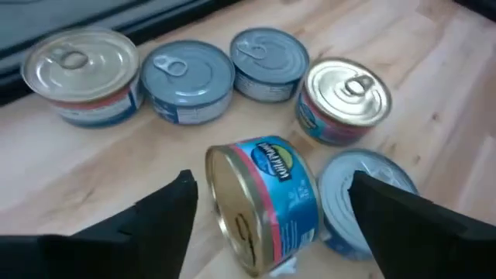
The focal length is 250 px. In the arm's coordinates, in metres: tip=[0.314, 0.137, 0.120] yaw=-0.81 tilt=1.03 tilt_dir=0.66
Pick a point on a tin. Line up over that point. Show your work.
Tin: pixel (269, 55)
Where the gripper would land: (262, 210)
Error right in the image: about 0.019 m
Error up in the image: about 0.188 m
Image right, in the arm's axes = (cos(yaw), sin(yaw)) = (cos(-0.81), sin(-0.81)) = (0.689, -0.724)
Image up, in the arm's axes = (-sin(yaw), cos(yaw)) = (0.724, 0.689)
Move = error right * image right + error up * image up = 0.019 * (0.689, -0.724) + 0.188 * (0.724, 0.689) = (0.149, 0.116) m
Target = tip + move = (0.314, 0.137) + (0.149, 0.116) = (0.463, 0.253) m
Distance to move = sqrt(0.149^2 + 0.116^2) = 0.189 m
Lined up before the move (within 0.02 m)? 0.189 >= 0.02, so no
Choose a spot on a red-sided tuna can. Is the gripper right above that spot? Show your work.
Red-sided tuna can: pixel (343, 105)
Where the gripper would land: (262, 210)
Error right in the image: about 0.085 m
Error up in the image: about 0.118 m
Image right, in the arm's axes = (cos(yaw), sin(yaw)) = (cos(-0.81), sin(-0.81)) = (0.689, -0.724)
Image up, in the arm's axes = (-sin(yaw), cos(yaw)) = (0.724, 0.689)
Move = error right * image right + error up * image up = 0.085 * (0.689, -0.724) + 0.118 * (0.724, 0.689) = (0.144, 0.020) m
Target = tip + move = (0.314, 0.137) + (0.144, 0.020) = (0.458, 0.157) m
Distance to move = sqrt(0.144^2 + 0.020^2) = 0.145 m
Lined up (within 0.02 m)? 0.145 >= 0.02, so no
